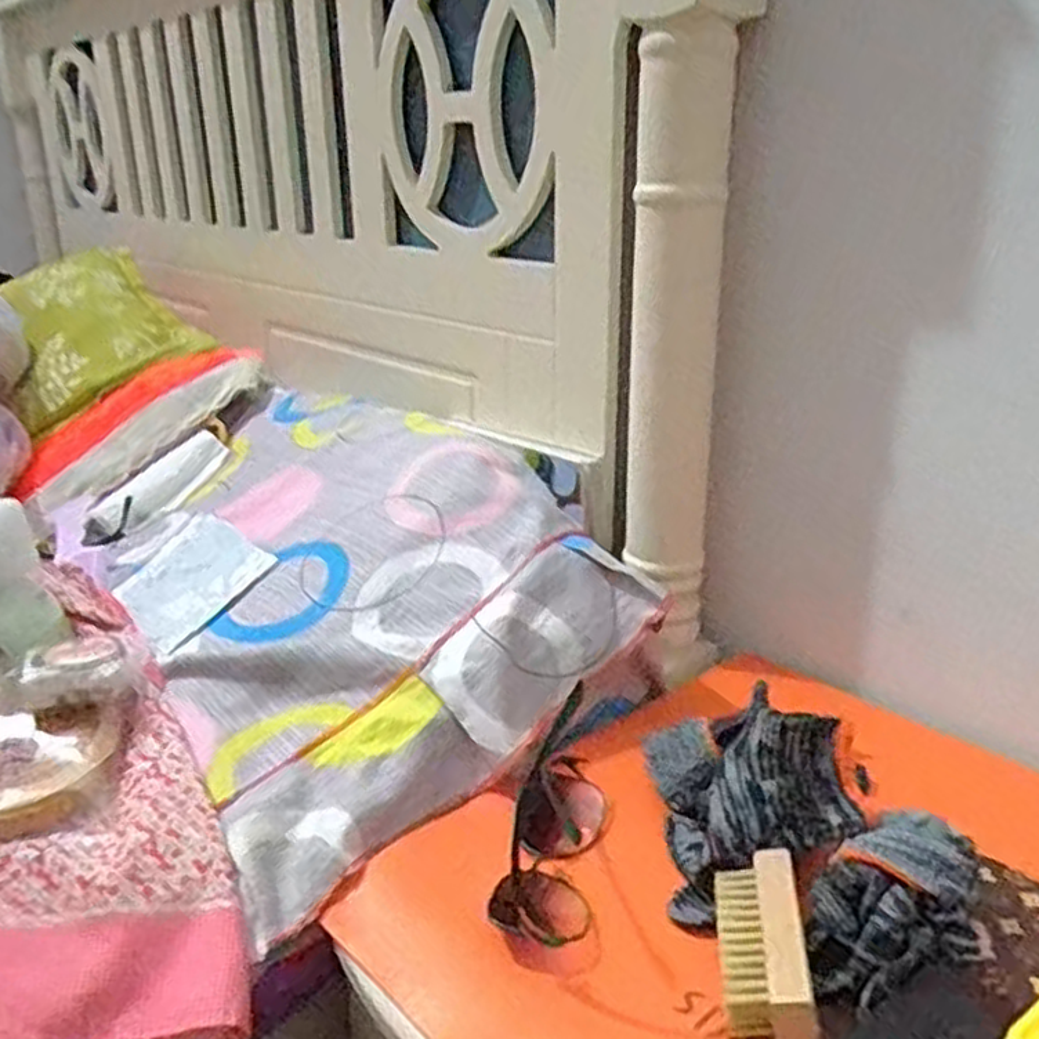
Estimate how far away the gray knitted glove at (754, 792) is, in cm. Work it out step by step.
Opposite edges: (668, 913), (865, 816)
Actual span ≈ 12.3 cm
Span in pixels = √((865 − 668)² + (913 − 816)²) = 220 px
Focal length ≈ 930 px
Distance = focal length × actual span / span in pixels = 930 × 12.3 / 220 = 52.0 cm
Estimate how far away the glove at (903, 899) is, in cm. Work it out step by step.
Opposite edges: (882, 813), (882, 1001)
Actual span ≈ 9.2 cm
Span in pixels = 1001 − 813 = 188 px
Distance = focal length × actual span / span in pixels = 930 × 9.2 / 188 = 45.5 cm
